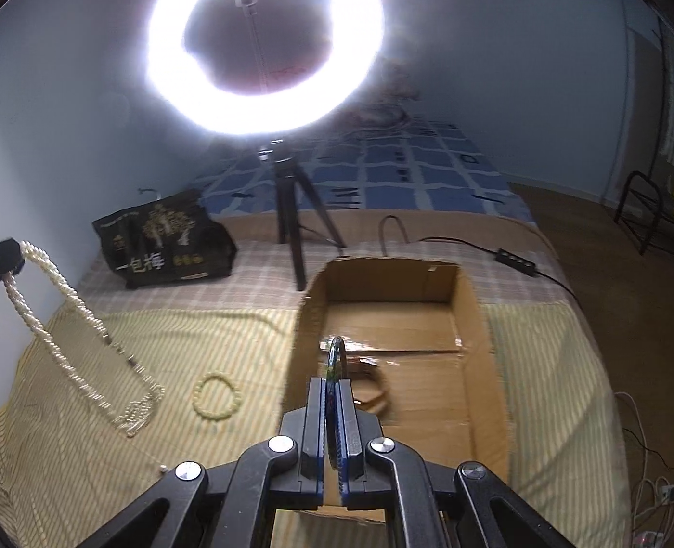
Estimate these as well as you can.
point (390, 336) depth from viewpoint = 32 centimeters
camera-to-point (528, 102) distance = 116 centimeters
camera range gap point (408, 179) over point (531, 397) = 47 centimeters
